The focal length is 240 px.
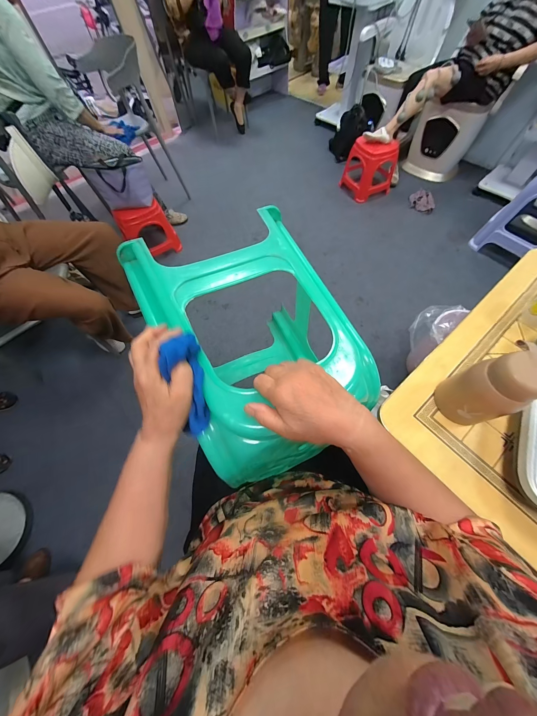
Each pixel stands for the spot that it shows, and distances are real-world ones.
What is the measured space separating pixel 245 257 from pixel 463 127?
2034 mm

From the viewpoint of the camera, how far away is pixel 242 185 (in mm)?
1861

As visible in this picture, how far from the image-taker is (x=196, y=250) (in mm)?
1564

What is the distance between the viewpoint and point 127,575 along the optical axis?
25.7 centimetres

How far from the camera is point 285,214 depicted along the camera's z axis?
168.8 centimetres

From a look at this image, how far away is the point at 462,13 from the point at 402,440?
2.412 m

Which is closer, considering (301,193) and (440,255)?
(440,255)

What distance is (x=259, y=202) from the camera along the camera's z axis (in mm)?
1767

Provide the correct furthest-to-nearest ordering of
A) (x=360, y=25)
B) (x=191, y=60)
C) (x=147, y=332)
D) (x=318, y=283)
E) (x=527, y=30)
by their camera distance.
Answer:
1. (x=191, y=60)
2. (x=360, y=25)
3. (x=527, y=30)
4. (x=318, y=283)
5. (x=147, y=332)

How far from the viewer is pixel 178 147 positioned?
6.507 ft

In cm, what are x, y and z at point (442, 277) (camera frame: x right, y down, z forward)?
(97.8, -45.4, 137.4)

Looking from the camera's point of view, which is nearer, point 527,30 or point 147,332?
point 147,332

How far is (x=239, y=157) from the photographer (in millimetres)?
2007

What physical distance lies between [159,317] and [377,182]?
1953 mm

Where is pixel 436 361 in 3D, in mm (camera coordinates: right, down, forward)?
(301, 7, 437)

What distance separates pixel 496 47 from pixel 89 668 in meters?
2.394

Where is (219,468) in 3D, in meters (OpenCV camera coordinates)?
(-0.067, 0.152, 0.338)

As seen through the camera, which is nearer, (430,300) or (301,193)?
(430,300)

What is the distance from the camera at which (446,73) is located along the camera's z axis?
1318 millimetres

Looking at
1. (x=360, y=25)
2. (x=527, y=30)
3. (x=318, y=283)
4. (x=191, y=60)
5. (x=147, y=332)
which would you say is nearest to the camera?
(x=147, y=332)

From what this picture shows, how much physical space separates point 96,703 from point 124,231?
1665 mm

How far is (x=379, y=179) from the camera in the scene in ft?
5.522

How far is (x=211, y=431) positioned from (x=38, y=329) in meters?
1.470
